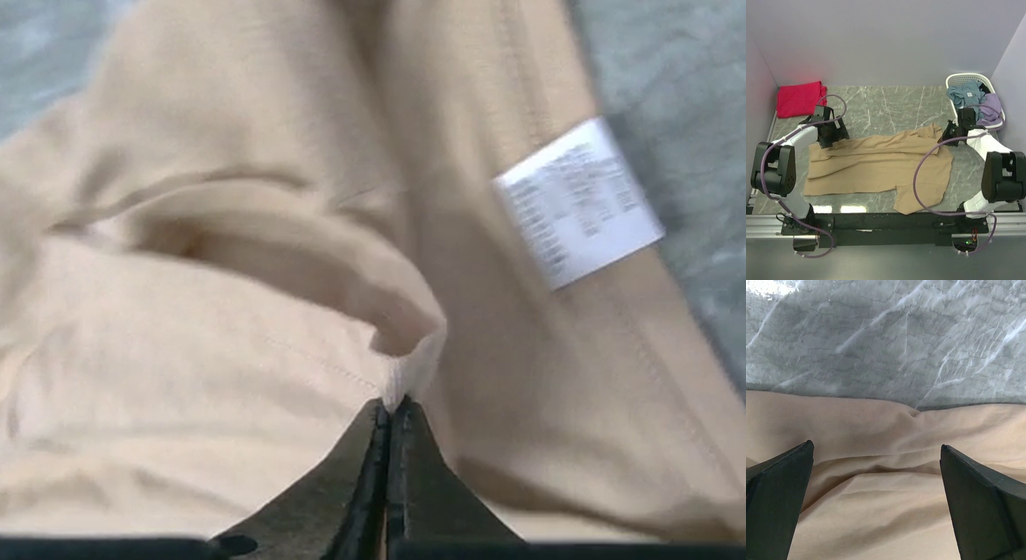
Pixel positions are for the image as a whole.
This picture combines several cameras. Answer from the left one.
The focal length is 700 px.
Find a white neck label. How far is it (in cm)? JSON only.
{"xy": [578, 201], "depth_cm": 16.2}
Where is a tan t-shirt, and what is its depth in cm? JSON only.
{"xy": [243, 333], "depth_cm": 20.5}
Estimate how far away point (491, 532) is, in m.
0.082
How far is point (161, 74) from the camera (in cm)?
18.1
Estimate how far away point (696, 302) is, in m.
0.166
